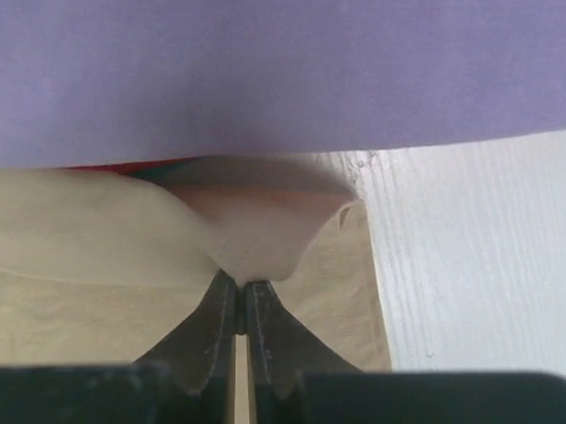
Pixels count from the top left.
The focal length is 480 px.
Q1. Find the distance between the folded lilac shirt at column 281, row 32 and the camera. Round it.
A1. Around 15 cm

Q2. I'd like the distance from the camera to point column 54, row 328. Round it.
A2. Around 25 cm

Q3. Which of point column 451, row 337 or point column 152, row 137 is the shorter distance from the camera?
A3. Point column 152, row 137

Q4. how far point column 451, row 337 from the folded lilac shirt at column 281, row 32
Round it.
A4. Around 20 cm

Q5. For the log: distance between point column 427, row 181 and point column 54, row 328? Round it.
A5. Around 22 cm

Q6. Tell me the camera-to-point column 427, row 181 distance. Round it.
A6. Around 25 cm

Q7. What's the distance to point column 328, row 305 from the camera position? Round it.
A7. Around 26 cm

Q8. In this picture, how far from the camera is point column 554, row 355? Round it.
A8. Around 27 cm

